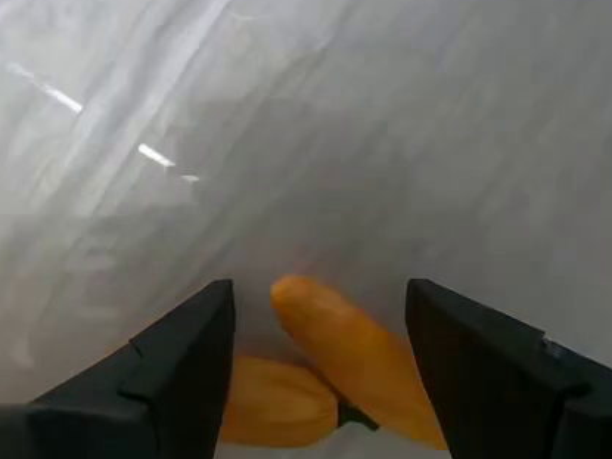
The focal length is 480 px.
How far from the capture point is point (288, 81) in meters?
0.100

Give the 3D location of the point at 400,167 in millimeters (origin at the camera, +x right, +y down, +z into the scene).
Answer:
(21, -14, 106)

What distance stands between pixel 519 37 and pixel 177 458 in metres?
0.105

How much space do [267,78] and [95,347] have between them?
70 mm

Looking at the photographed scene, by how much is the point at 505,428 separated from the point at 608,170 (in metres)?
0.072

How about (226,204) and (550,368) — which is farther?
(226,204)

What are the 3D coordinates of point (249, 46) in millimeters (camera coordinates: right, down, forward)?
(-12, -38, 98)

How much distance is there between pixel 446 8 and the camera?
0.102 metres

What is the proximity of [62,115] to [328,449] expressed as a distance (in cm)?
9.6

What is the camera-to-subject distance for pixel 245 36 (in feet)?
0.320

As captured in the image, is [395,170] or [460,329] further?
[395,170]

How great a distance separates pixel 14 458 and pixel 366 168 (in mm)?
85

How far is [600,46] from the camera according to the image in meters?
0.108

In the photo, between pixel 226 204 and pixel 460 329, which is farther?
pixel 226 204

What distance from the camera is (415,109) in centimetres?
10.5

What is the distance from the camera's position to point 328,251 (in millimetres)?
107

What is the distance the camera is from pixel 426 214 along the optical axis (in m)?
0.109

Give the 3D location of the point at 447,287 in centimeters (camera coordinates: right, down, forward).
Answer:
(3.2, 1.3, 11.2)

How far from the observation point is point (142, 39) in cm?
9.5

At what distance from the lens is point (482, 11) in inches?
4.06

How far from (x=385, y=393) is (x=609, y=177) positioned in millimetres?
71
